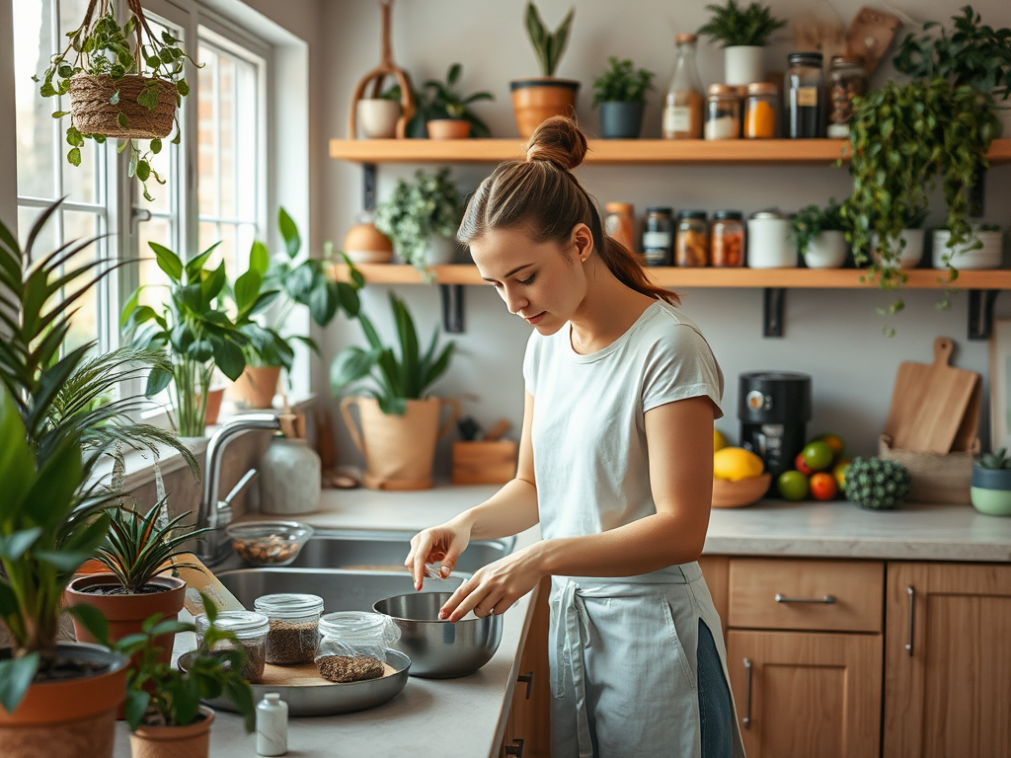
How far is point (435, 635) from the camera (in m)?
1.442
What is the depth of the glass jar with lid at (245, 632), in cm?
136.9
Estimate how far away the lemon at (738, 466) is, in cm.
270.9
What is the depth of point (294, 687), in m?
1.310
